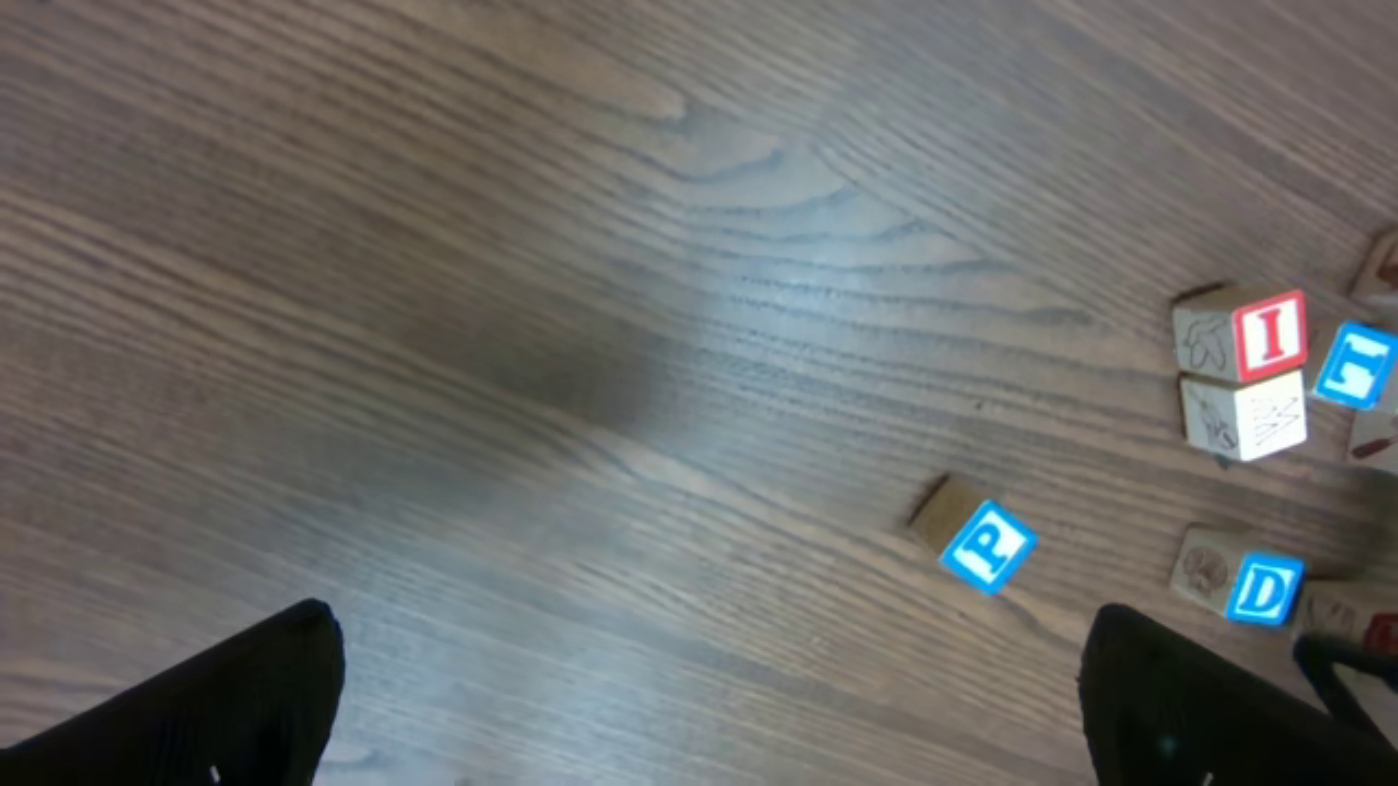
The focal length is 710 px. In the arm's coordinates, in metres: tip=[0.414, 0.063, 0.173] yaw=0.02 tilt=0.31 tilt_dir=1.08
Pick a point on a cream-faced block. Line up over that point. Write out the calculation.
Cream-faced block: pixel (1246, 422)
Where the gripper would land: (627, 394)
Gap right in the image ~ 0.243 m
Gap up in the image ~ -0.010 m
Image right, in the arm's axes = (cos(yaw), sin(yaw)) = (cos(0.02), sin(0.02)) = (1.000, 0.020)
Image up, in the arm's axes = (-sin(yaw), cos(yaw)) = (-0.020, 1.000)
Move = gap right * image right + gap up * image up = 0.243 * (1.000, 0.020) + (-0.010) * (-0.020, 1.000) = (0.243, -0.005) m
Goal = tip + move = (0.414, 0.063) + (0.243, -0.005) = (0.657, 0.058) m
Length of the move = sqrt(0.243**2 + (-0.005)**2) = 0.243 m
Lined up before the move (within 0.02 m)? 0.243 >= 0.02, so no
